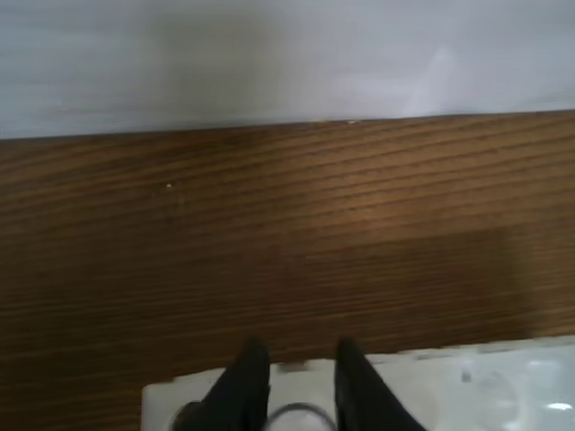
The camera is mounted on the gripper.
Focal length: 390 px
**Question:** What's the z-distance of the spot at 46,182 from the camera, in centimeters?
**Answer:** 22.9 cm.

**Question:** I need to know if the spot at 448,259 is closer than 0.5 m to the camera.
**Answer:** yes

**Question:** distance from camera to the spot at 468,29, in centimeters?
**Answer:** Roughly 18.3 cm.

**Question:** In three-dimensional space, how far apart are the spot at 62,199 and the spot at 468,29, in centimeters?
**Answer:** Best guess: 23.4 cm.

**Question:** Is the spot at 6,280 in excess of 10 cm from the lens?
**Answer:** yes

